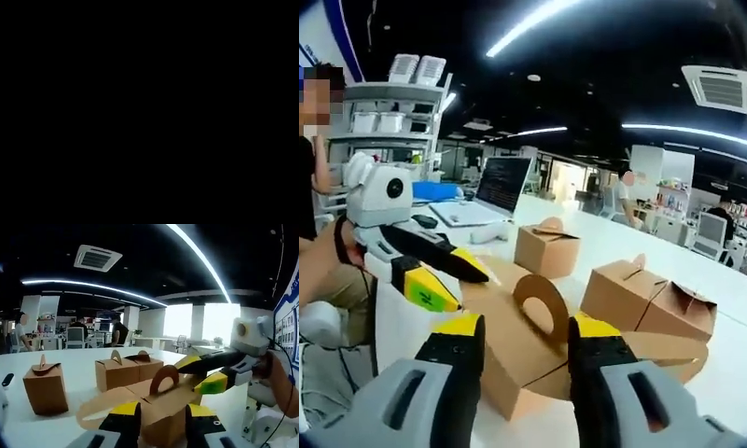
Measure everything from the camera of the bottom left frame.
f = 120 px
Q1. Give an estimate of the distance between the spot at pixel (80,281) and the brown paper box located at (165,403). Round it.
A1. Straight line: 388 cm.

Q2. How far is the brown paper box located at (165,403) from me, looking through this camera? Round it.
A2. The camera is 13 cm from the brown paper box located at (165,403).

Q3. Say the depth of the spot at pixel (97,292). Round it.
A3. That's 426 cm.

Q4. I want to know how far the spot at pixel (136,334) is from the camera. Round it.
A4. Its depth is about 441 cm.

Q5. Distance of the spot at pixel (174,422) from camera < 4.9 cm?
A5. No.

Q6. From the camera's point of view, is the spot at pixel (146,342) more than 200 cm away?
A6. Yes.

